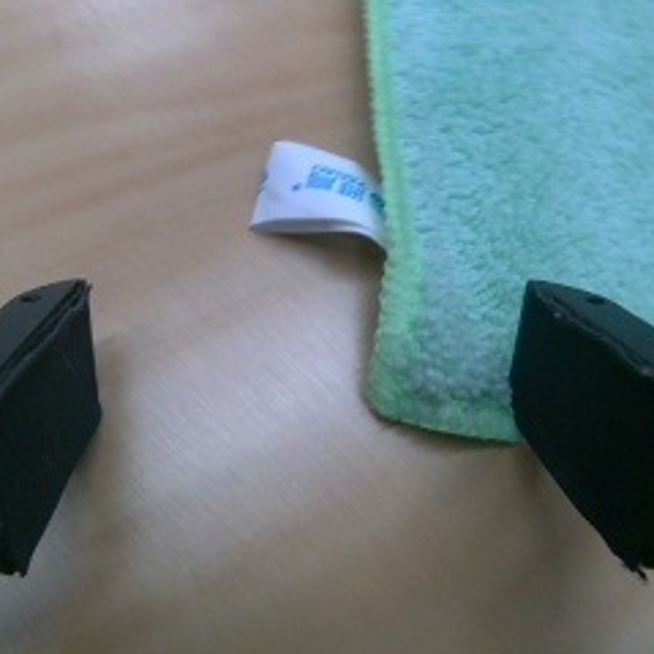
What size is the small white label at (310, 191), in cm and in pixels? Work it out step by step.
True size ≈ 2.5 cm
Opposite edges: (261, 185), (383, 200)
Size in pixels = sqrt((383 - 261)^2 + (200 - 185)^2) = 123 px
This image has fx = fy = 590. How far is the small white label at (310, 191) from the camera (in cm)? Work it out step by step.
Distance from the camera = focal length * true size / size in pixels = 590 * 2.5 / 123 = 12.0 cm
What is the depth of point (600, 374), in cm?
7.4
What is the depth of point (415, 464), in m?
0.10
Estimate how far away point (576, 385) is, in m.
0.08
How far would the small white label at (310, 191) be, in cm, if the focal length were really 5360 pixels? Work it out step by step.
Distance from the camera = focal length * true size / size in pixels = 5360 * 2.5 / 123 = 108.9 cm
